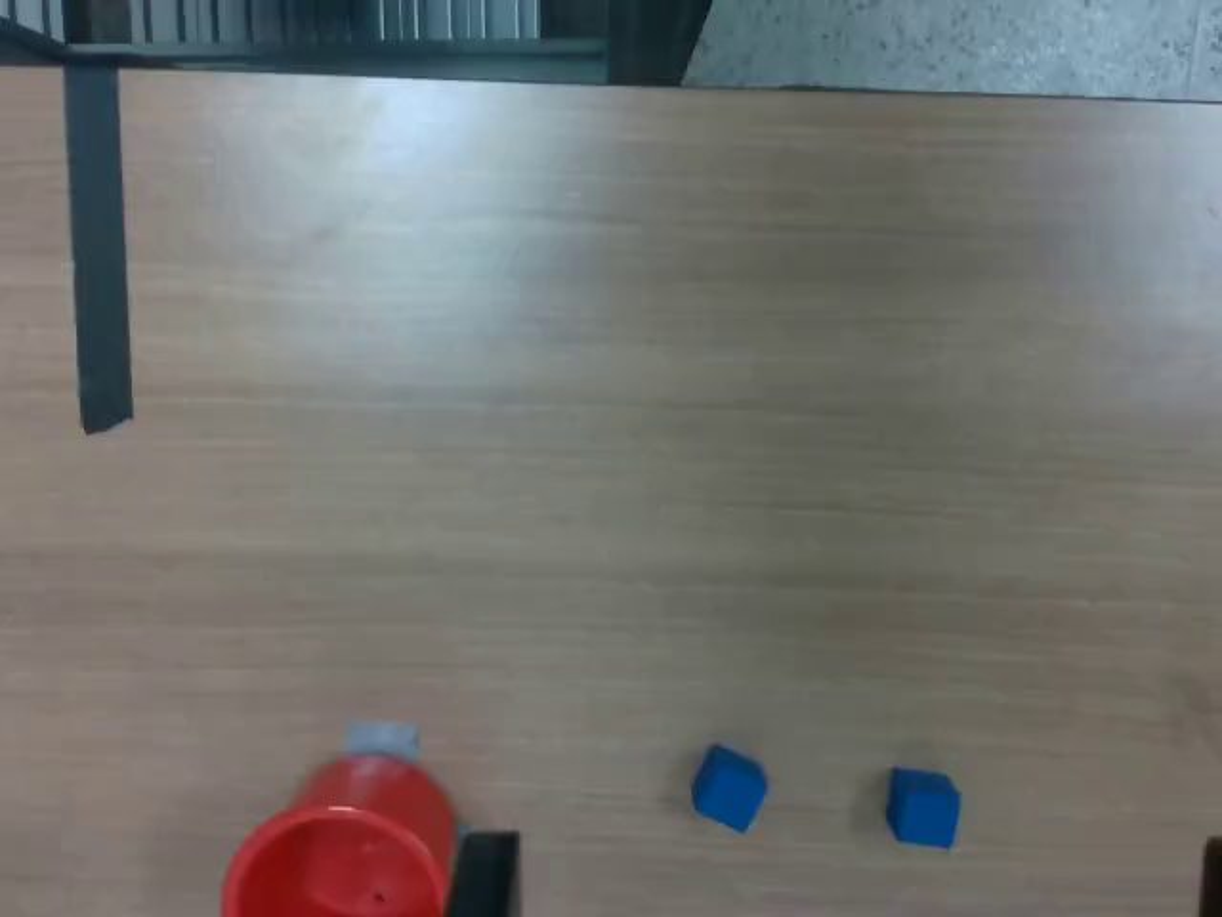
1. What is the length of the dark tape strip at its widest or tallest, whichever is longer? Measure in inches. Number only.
6.1
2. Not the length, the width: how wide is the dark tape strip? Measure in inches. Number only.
0.9
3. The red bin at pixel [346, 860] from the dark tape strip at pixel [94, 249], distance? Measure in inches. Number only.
11.8
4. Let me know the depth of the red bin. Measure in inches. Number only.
21.7
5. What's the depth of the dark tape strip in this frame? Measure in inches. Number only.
20.2
